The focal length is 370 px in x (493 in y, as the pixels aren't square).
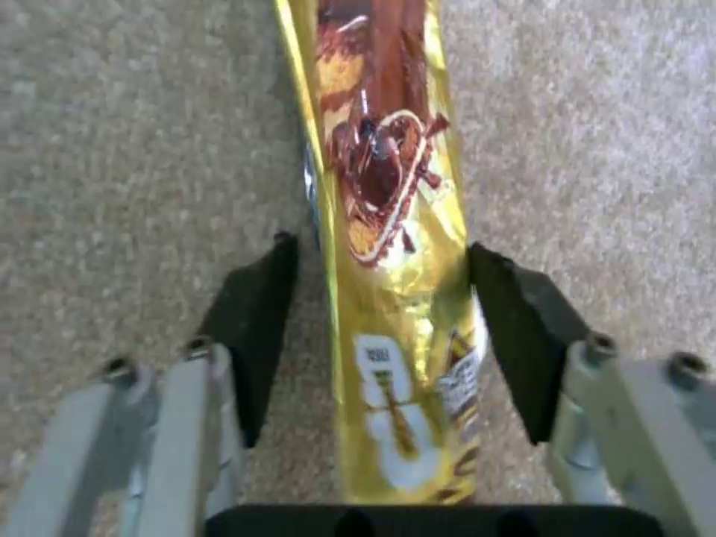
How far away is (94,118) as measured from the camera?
10.0cm

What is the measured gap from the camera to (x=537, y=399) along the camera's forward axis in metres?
0.09

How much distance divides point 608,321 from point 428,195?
4.39 inches

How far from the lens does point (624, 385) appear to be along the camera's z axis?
0.222 feet

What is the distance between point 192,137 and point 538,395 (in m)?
0.11

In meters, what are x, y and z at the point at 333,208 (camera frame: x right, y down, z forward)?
(-0.008, -0.015, 0.115)

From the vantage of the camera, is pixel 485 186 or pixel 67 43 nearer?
pixel 67 43

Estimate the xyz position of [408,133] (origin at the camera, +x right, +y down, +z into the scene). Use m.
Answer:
(0.017, -0.034, 0.120)

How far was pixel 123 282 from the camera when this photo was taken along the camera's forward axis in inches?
4.10

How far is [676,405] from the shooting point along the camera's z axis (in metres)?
0.06

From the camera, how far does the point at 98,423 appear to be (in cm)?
6.4

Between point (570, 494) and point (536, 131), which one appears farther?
point (536, 131)

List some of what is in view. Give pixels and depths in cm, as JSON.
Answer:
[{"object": "gold wrapper", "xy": [392, 224], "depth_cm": 11.8}]

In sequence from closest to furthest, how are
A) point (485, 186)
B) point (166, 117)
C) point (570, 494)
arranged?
point (570, 494) < point (166, 117) < point (485, 186)

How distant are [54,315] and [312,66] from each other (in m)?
0.09

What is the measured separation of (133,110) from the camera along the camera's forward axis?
104mm

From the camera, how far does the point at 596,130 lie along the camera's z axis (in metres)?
0.17

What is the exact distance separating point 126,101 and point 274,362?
0.07 metres
